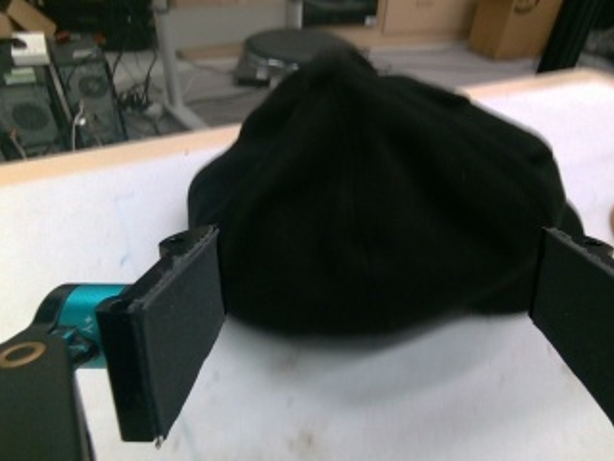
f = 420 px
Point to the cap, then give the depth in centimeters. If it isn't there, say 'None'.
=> (x=382, y=202), 19 centimeters
